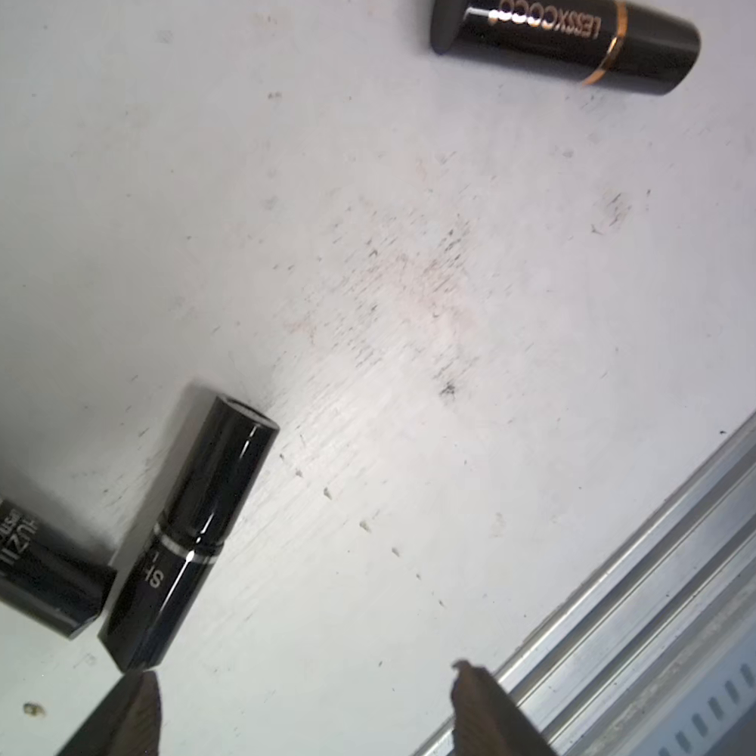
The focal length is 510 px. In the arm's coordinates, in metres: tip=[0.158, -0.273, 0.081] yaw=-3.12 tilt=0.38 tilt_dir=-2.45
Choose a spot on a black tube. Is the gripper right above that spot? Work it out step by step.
Black tube: at (190, 543)
Spot straight below the gripper: (243, 520)
Offset right in the picture ~ -0.018 m
Offset up in the picture ~ 0.004 m
Picture right, in the arm's axes = (cos(yaw), sin(yaw)) = (cos(-3.12), sin(-3.12)) = (-1.000, -0.022)
Picture up, in the arm's axes = (-sin(yaw), cos(yaw)) = (0.022, -1.000)
Move = offset right * picture right + offset up * picture up = -0.018 * (-1.000, -0.022) + 0.004 * (0.022, -1.000) = (0.018, -0.004) m
Goal = tip + move = (0.158, -0.273) + (0.018, -0.004) = (0.176, -0.277) m
Length of the move = sqrt(0.018**2 + (-0.004)**2) = 0.018 m
Lined up (within 0.02 m)? 0.018 < 0.02, so yes
